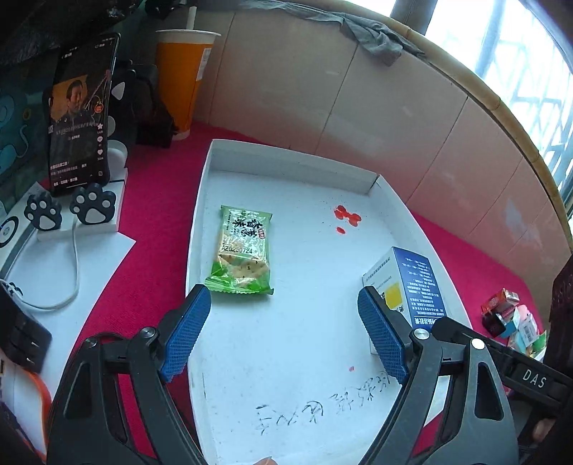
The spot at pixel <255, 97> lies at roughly 29.8 cm from the camera.
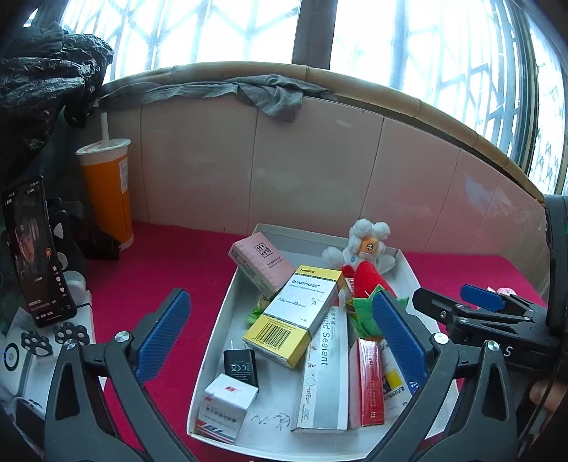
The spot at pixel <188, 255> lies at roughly 31.1 cm from the camera.
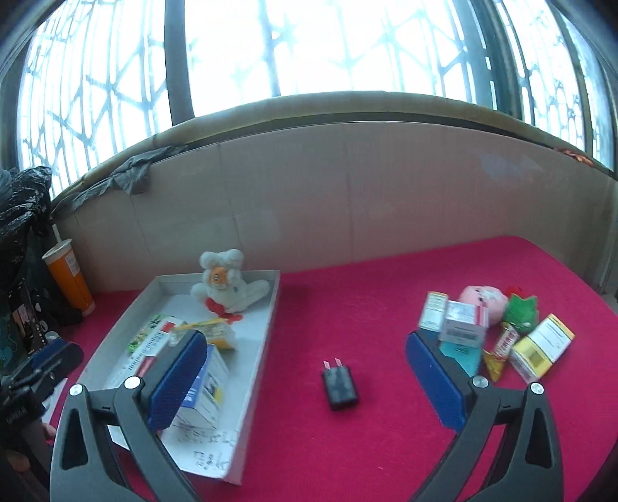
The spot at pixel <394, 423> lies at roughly 17.3 cm from the camera.
